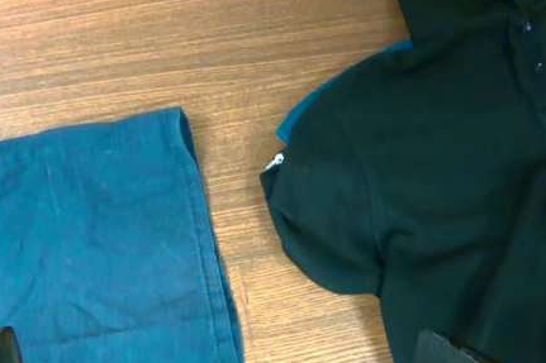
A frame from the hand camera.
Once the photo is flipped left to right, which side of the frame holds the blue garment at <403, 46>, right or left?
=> Left.
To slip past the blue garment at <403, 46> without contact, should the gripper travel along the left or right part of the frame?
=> Left.
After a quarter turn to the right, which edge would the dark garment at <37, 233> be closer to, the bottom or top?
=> Top.
